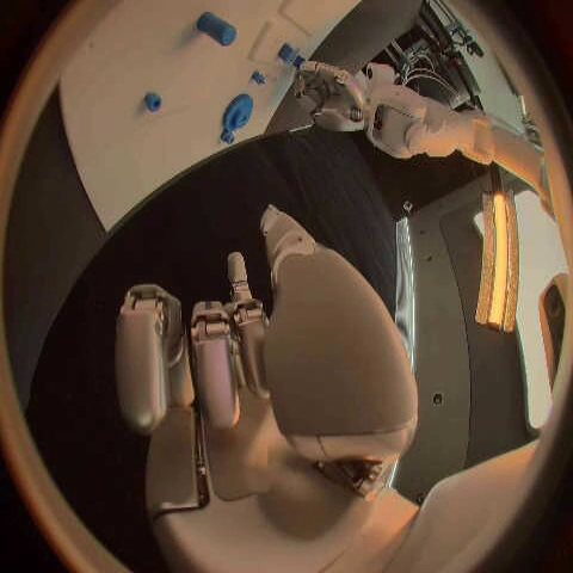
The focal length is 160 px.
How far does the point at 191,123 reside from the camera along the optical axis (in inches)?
6.30

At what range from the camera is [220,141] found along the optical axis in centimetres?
24.9

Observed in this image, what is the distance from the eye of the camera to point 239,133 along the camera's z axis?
27.5cm

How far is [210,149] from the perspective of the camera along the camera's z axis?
0.809 ft

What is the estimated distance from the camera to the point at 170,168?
0.634ft

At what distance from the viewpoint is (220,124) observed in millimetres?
210

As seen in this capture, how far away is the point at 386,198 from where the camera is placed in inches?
81.81

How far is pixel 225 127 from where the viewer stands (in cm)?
21.8
